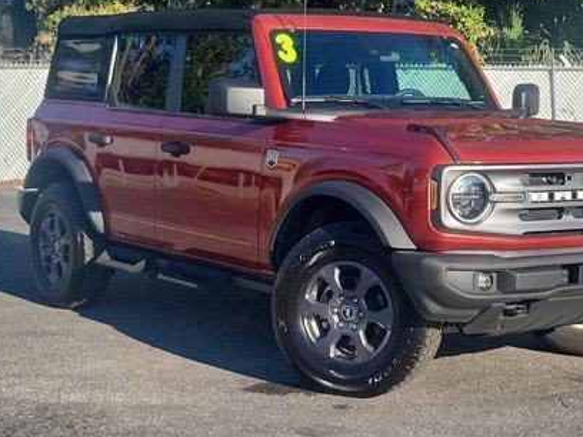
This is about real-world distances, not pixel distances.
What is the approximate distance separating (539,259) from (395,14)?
2669mm

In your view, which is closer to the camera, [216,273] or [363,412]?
[363,412]

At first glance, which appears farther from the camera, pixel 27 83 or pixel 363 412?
pixel 27 83

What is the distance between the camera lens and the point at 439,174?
617 centimetres

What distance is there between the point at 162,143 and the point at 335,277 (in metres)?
1.87

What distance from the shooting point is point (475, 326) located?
20.9 feet

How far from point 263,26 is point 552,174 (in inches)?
82.1

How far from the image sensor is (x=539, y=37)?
2403 centimetres

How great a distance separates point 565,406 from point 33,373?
9.40ft

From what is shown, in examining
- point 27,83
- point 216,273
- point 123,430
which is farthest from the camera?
point 27,83

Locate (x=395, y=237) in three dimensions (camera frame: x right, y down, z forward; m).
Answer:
(0.50, 0.09, 6.34)

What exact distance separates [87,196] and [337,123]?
99.2 inches

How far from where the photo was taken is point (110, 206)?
8.67 metres

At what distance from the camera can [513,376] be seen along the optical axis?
7114 mm

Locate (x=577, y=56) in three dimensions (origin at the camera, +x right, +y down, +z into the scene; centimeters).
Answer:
(518, -294, 2351)

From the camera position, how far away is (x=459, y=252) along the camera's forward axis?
6247 millimetres

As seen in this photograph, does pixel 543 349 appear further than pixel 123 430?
Yes

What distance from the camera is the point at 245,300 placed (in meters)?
9.47

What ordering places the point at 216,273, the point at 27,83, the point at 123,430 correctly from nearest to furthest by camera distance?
1. the point at 123,430
2. the point at 216,273
3. the point at 27,83

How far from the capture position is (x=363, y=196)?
6498 millimetres

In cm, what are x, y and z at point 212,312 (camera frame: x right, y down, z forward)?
(-55, 65, 908)

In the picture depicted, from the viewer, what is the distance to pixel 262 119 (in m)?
7.19

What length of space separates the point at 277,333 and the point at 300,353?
0.17 meters
